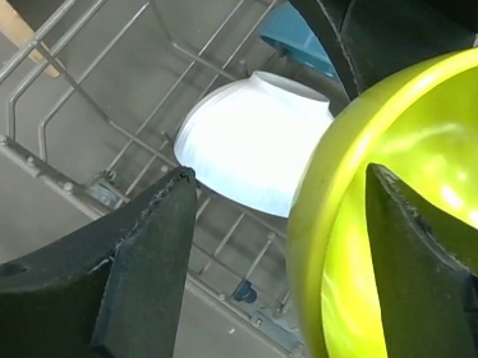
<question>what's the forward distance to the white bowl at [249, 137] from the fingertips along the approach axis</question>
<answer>Still 96 millimetres.</answer>
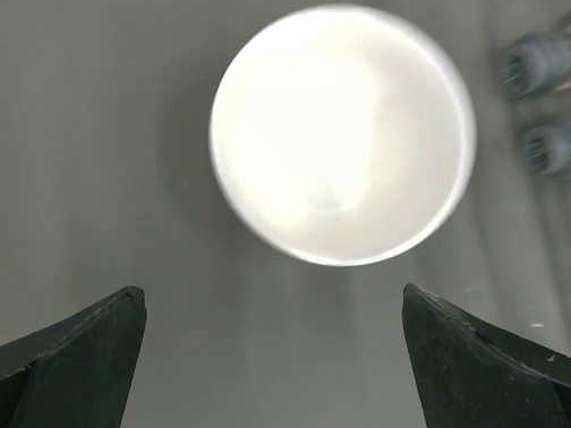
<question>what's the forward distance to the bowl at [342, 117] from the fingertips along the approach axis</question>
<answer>Still 125 millimetres.</answer>
